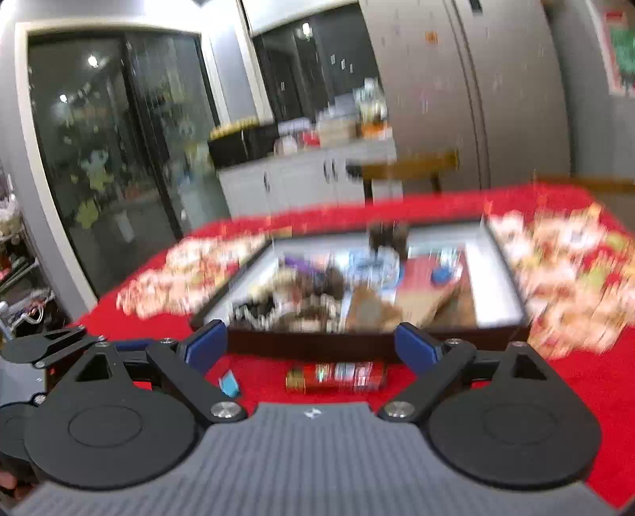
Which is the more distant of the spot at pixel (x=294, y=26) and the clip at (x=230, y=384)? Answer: spot at pixel (x=294, y=26)
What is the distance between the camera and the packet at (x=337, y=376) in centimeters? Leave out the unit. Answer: 22.4
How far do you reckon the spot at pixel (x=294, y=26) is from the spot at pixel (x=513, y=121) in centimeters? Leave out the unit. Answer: 178.5
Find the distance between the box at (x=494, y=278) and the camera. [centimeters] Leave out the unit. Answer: 27.3
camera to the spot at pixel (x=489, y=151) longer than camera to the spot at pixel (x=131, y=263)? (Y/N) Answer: N
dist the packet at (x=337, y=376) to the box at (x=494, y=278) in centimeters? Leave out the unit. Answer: 19.1
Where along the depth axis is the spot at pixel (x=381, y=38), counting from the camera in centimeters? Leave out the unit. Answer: 105.8
